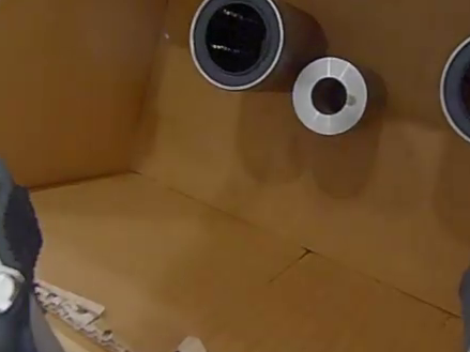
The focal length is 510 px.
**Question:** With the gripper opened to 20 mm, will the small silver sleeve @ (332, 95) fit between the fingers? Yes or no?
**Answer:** no

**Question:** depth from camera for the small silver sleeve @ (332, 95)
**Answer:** ~0.261 m

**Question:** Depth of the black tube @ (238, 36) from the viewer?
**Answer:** ~0.267 m

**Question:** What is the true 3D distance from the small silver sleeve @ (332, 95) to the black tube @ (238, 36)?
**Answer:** ~0.058 m

